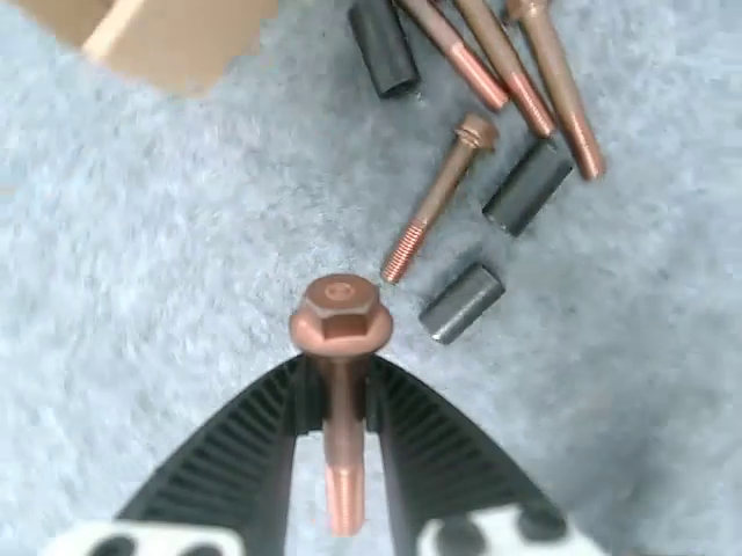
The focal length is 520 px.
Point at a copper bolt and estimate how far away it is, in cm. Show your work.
Position in the image: (475, 132)
Edge pixels: (381, 269), (486, 121)
Span in the image = sqrt((486 - 381)^2 + (269 - 121)^2) = 181 px
True span ≈ 7.2 cm
Distance from the camera = focal length * true span / span in the image = 520 * 7.2 / 181 = 20.7 cm
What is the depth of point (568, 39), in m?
0.20
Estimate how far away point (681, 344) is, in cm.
20.9
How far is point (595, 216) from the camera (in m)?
0.21
